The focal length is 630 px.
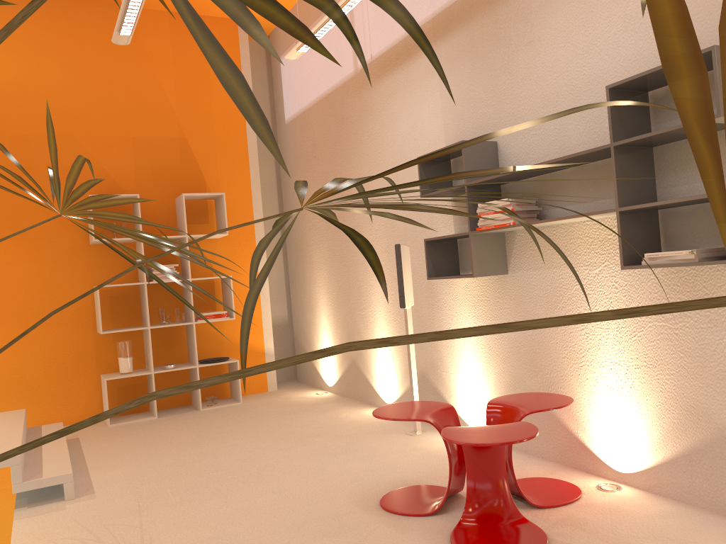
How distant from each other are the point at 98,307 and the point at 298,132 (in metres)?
2.56

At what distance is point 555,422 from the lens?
3453 millimetres

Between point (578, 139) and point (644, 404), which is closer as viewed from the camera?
point (644, 404)

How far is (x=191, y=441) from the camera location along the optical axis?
4636 millimetres

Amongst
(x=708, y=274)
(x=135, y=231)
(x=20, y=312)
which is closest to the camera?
(x=135, y=231)

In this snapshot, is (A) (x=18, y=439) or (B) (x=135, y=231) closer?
(B) (x=135, y=231)

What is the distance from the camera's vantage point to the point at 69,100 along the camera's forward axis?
571 cm

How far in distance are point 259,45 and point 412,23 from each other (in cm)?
665

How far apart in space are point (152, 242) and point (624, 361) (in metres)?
2.28

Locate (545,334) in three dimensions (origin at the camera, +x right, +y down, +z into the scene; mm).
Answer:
(1008, 346, 3471)

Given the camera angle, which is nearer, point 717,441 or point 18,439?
point 717,441

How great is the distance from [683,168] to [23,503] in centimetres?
381

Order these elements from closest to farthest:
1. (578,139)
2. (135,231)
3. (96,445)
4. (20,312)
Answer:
(135,231), (578,139), (96,445), (20,312)

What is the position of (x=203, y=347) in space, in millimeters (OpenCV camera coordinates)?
(-1564, 742, 6180)

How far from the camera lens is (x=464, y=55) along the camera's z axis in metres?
3.93

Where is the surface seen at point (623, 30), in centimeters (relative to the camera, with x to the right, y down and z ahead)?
(119, -111, 288)

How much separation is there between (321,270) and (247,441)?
6.84 feet

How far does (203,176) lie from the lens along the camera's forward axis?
624cm

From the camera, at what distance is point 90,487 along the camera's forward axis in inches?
147

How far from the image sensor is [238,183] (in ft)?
21.0

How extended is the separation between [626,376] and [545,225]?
86cm

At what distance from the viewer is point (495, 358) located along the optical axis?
3867mm

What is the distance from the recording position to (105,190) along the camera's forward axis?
5820 mm
